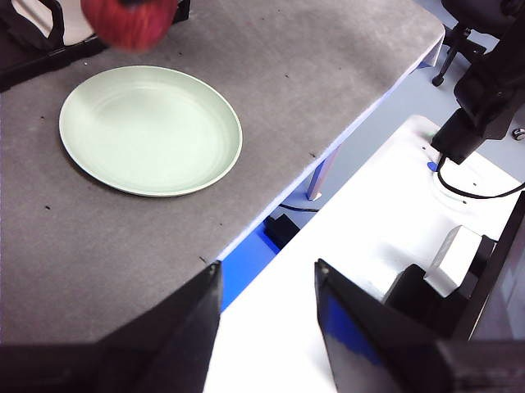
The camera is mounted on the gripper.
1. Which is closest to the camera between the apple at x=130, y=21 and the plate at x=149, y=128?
The apple is closer to the camera.
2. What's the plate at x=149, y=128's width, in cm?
I'd say 19.6 centimetres.
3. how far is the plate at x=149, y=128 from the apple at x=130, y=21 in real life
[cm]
Estimated: 13.8 centimetres.
